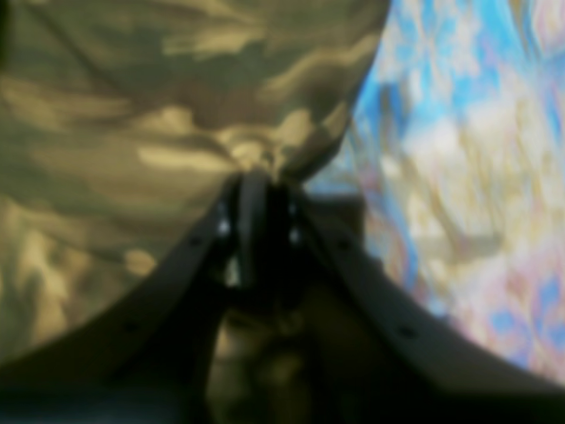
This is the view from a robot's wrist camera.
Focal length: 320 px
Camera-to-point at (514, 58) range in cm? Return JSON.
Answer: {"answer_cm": 17.6}
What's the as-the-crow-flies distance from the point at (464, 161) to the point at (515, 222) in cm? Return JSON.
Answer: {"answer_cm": 4.7}
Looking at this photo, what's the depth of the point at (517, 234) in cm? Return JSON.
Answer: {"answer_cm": 18.6}
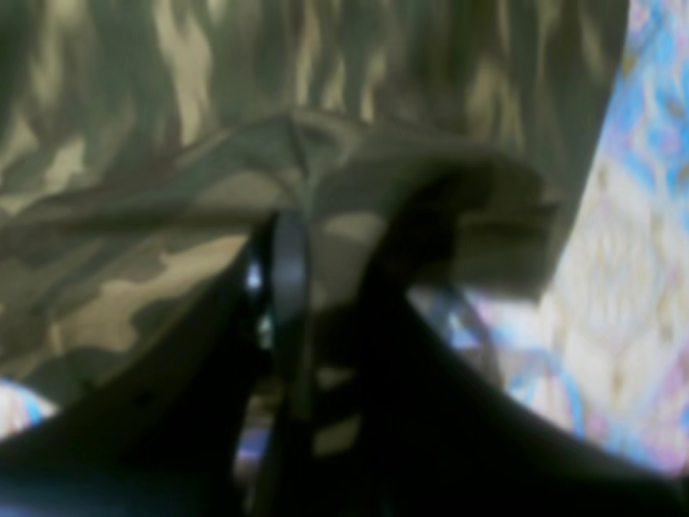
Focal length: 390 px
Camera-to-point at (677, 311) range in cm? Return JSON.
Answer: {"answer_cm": 20.9}
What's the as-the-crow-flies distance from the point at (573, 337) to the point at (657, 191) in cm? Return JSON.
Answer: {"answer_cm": 8.4}
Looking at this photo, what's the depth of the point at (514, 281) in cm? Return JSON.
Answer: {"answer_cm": 19.3}
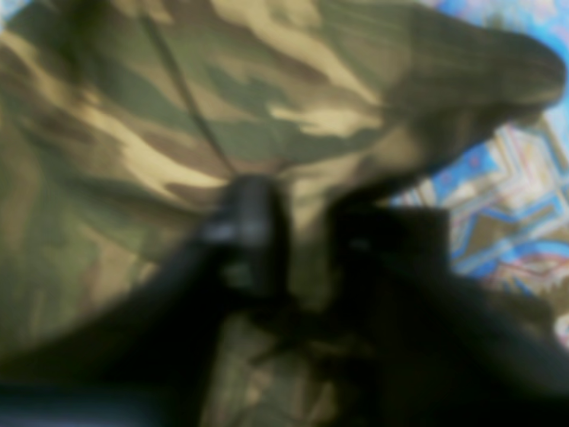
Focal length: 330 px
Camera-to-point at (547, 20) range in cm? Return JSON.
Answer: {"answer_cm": 12.0}
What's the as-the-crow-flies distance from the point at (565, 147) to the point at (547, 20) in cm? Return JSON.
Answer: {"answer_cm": 5.0}
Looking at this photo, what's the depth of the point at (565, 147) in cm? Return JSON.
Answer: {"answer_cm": 12.3}
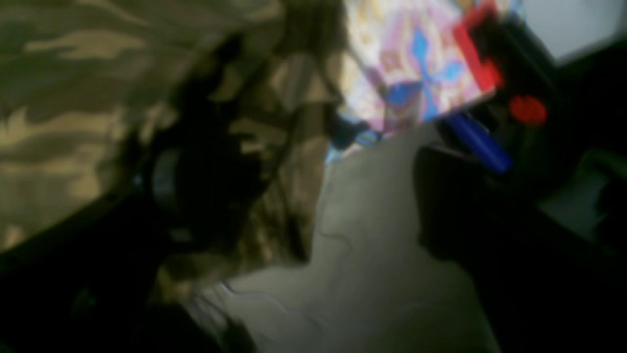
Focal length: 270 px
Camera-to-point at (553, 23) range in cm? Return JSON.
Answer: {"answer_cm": 18.2}
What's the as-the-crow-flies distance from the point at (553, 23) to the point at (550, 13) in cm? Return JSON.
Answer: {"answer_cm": 0.7}
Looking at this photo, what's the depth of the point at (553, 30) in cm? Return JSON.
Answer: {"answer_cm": 18.3}
